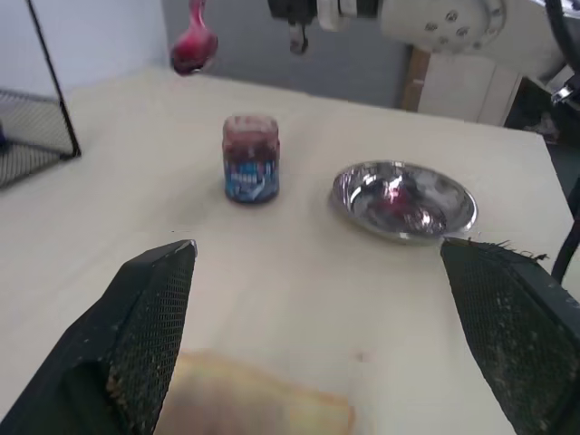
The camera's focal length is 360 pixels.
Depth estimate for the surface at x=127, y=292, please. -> 69 mm
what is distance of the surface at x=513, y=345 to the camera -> 70 mm
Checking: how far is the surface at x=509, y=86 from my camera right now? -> 837 mm
